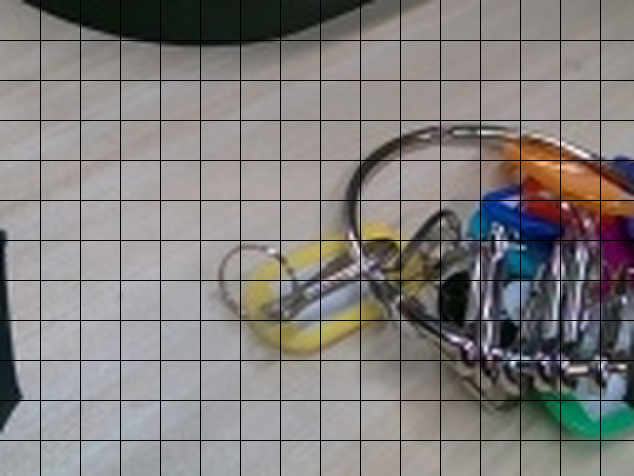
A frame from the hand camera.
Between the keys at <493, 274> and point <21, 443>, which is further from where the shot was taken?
Farther: the keys at <493, 274>
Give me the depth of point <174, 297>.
Approximately 17.9 cm.
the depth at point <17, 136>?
Looks like 18.8 cm.
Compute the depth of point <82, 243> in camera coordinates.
About 17.9 cm from the camera.
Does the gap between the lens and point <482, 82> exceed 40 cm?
no
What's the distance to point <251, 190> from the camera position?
20.3 cm, roughly.
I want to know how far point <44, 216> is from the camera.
It's roughly 17.9 cm from the lens.
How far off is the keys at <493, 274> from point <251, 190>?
Approximately 6.0 cm.
